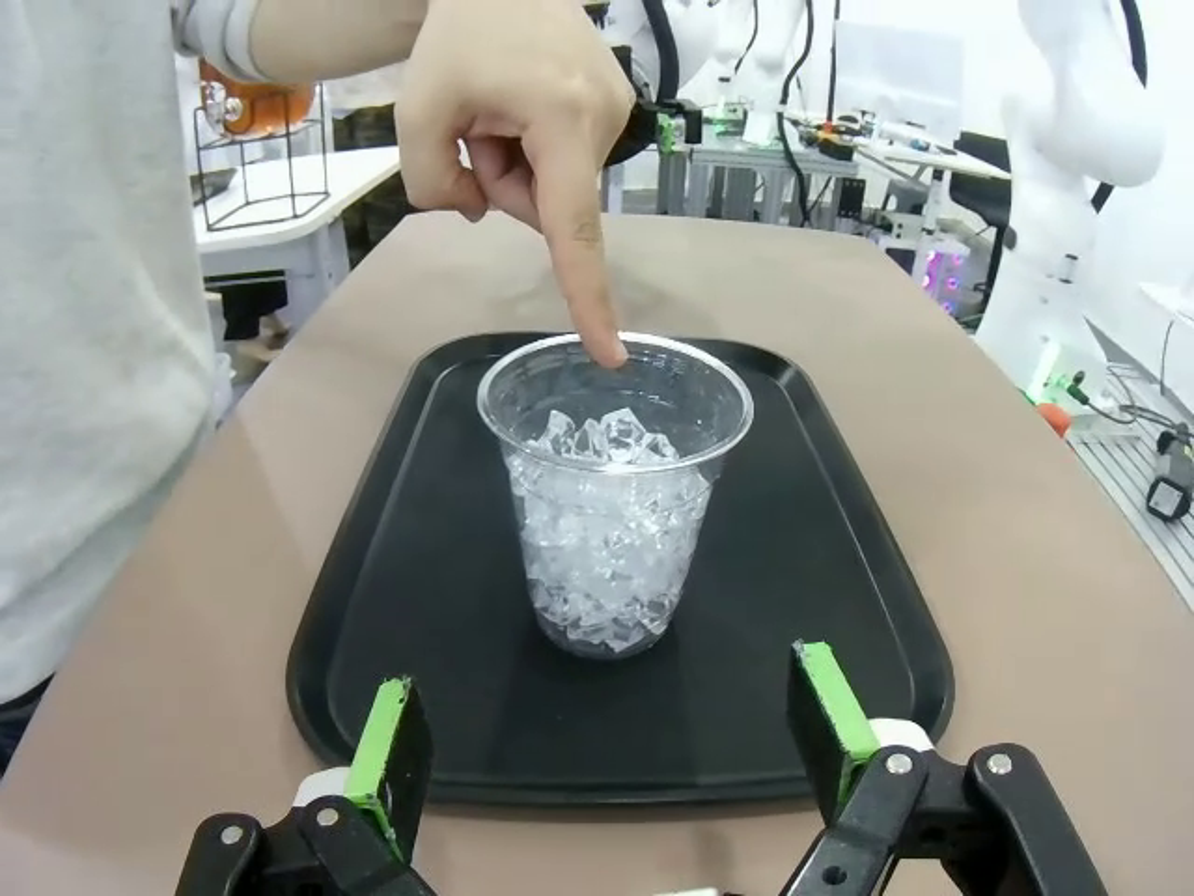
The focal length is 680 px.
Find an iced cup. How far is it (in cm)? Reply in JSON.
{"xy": [610, 495], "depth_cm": 20.8}
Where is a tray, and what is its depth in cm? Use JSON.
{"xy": [420, 588], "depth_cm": 29.2}
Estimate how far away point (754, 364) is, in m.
0.471
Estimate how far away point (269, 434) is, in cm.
39.1
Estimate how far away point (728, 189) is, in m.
2.278
